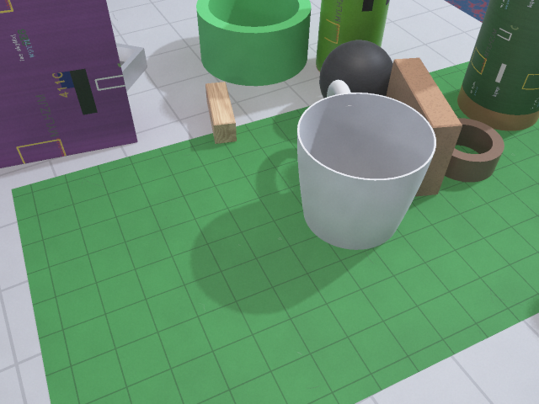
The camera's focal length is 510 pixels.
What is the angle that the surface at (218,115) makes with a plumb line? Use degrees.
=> 90
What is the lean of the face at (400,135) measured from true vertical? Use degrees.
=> 6
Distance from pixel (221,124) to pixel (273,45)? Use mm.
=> 88
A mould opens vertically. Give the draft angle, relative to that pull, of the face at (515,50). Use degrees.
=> 0
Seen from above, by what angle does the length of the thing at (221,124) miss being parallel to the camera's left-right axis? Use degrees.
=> 79
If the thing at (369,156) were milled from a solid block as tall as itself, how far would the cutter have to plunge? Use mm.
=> 63
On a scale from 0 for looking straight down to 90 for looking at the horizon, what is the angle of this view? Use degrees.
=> 43
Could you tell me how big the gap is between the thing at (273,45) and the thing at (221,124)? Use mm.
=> 25
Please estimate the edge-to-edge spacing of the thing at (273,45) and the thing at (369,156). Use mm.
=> 78
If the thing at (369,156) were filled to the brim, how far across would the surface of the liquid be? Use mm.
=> 74
